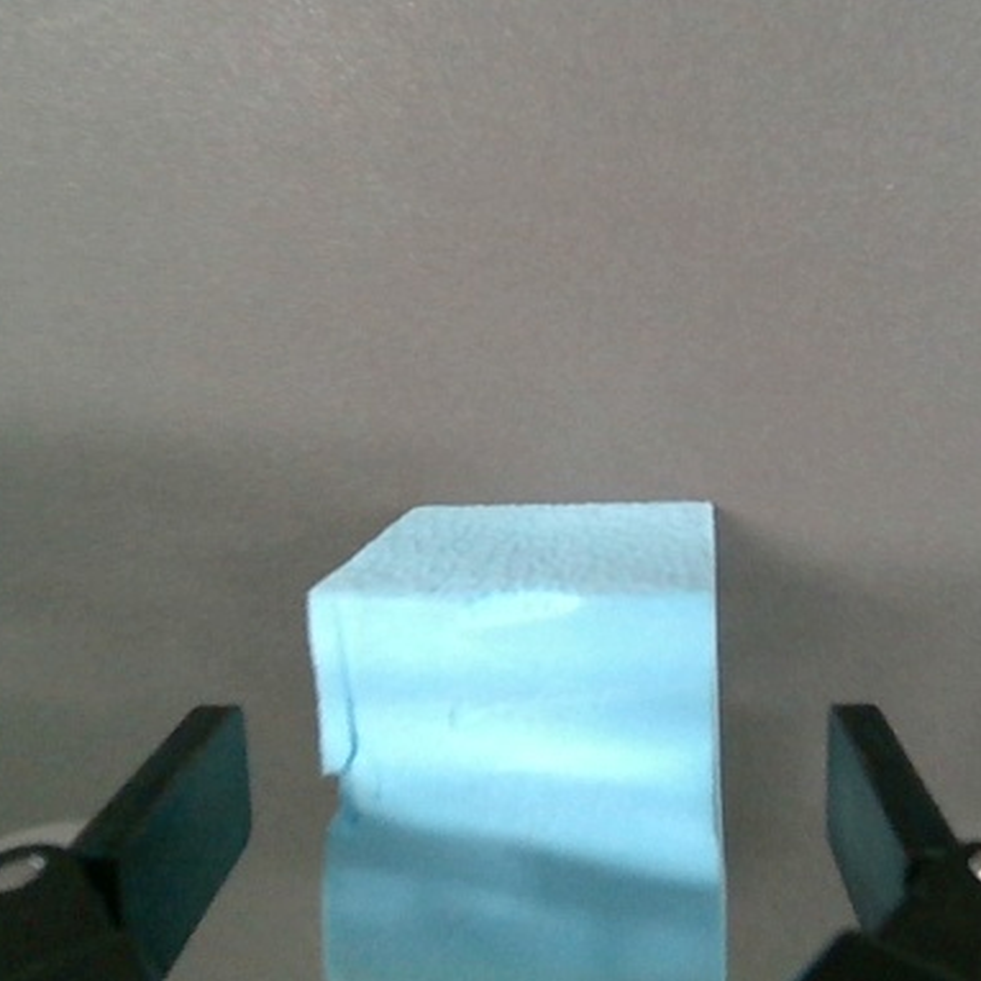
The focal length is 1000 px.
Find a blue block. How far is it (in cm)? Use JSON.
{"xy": [516, 656], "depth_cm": 13.4}
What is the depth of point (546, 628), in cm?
13.4
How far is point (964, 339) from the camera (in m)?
0.187
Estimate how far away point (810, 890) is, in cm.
20.0
